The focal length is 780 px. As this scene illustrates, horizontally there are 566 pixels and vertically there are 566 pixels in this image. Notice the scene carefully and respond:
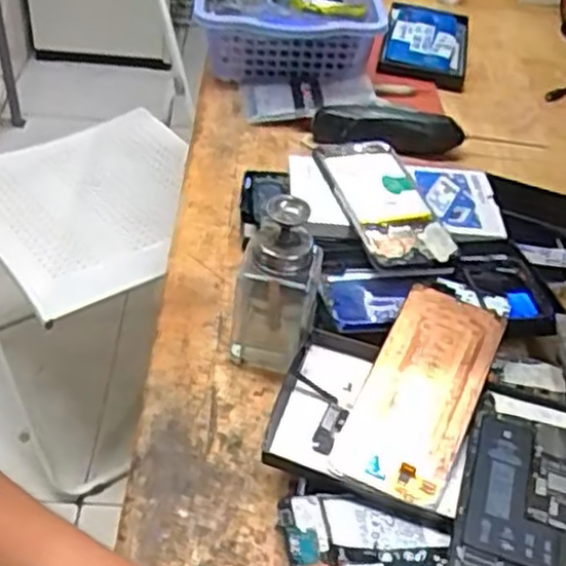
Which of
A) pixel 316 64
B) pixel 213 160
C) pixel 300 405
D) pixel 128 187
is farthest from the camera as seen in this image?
pixel 128 187

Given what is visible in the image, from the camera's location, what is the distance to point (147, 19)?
207.8cm

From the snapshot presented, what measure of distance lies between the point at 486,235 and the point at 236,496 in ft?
1.032

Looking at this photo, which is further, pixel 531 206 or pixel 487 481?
pixel 531 206

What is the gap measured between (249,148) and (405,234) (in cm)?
21.0

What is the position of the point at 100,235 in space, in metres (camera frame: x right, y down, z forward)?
(-0.256, -0.065, 1.090)

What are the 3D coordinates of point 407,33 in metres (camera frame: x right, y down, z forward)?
(0.150, -0.299, 0.960)

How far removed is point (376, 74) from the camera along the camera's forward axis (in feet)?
2.930

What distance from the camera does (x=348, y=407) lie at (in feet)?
1.629

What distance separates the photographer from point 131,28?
6.917 ft

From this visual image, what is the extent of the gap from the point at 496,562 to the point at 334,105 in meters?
0.509

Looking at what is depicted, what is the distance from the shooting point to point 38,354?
4.766 ft

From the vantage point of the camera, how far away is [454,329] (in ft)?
1.725

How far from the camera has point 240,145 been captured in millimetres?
762

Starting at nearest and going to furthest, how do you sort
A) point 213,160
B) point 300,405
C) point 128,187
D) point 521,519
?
point 521,519
point 300,405
point 213,160
point 128,187

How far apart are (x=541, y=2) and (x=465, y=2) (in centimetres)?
10.5

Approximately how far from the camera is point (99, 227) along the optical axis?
3.606 feet

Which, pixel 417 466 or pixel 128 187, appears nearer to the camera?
pixel 417 466

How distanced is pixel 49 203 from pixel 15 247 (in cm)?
9.7

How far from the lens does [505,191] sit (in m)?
0.758

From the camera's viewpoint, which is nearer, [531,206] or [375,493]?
[375,493]

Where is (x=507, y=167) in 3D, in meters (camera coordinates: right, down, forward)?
(0.228, -0.116, 0.798)

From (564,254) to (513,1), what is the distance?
601mm
